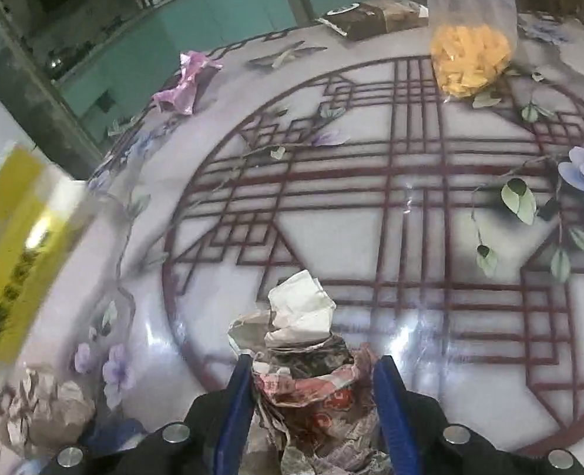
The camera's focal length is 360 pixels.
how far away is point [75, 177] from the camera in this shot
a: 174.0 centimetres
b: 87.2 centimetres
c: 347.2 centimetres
a: 174.0 centimetres

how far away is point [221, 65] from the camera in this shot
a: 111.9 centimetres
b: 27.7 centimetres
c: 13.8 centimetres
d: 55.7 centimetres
d: 55.7 centimetres

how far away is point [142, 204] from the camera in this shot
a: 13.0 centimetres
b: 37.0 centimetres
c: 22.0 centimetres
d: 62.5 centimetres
b: 37.0 centimetres

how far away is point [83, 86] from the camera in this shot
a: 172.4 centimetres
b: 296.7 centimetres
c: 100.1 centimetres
a: 172.4 centimetres

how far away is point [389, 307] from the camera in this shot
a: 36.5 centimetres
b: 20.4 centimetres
b: 20.4 centimetres

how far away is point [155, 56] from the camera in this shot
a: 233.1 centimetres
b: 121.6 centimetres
a: 233.1 centimetres

